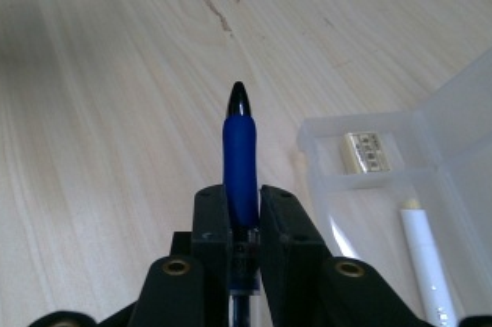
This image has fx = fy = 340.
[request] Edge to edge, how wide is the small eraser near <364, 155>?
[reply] Around 24 millimeters
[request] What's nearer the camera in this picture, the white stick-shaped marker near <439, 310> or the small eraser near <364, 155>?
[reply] The white stick-shaped marker
